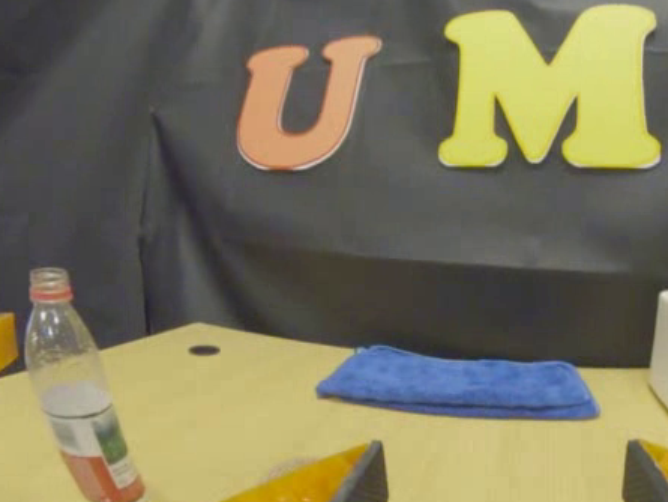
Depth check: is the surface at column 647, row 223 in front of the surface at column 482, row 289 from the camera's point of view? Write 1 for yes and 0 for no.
1

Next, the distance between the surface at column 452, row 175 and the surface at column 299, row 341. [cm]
42.9 cm

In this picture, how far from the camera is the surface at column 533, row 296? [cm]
64.7 cm

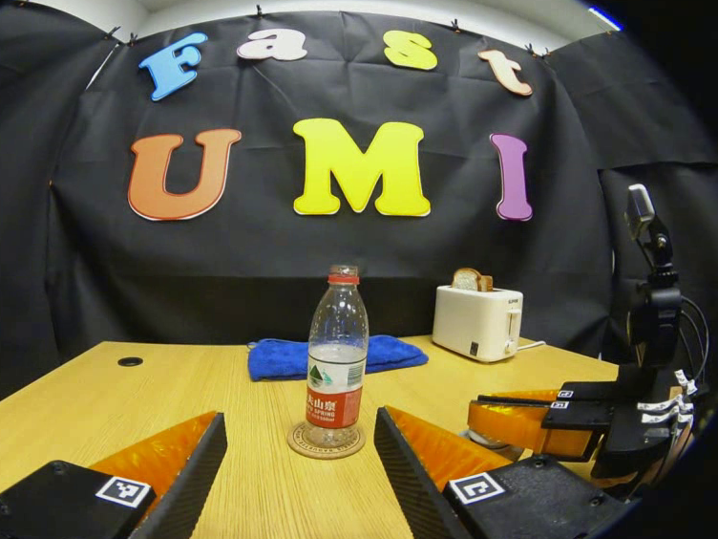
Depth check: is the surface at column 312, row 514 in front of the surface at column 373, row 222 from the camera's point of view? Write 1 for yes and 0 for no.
1

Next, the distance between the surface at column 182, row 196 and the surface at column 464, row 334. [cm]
71.7 cm

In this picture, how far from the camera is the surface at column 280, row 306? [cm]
66.2 cm

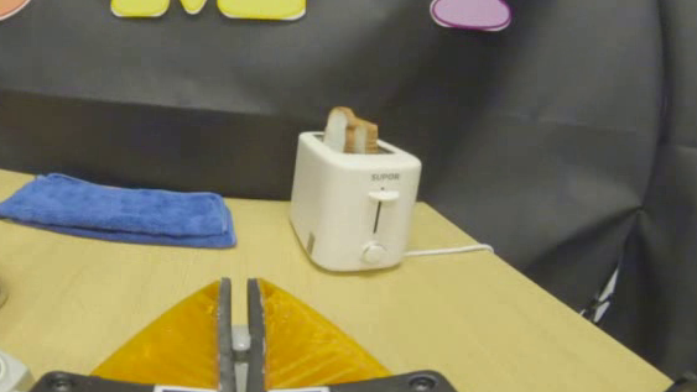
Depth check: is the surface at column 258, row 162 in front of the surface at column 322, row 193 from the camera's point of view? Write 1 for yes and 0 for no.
0

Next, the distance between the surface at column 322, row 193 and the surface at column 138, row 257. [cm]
24.1 cm

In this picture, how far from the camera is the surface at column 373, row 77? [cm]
58.8 cm

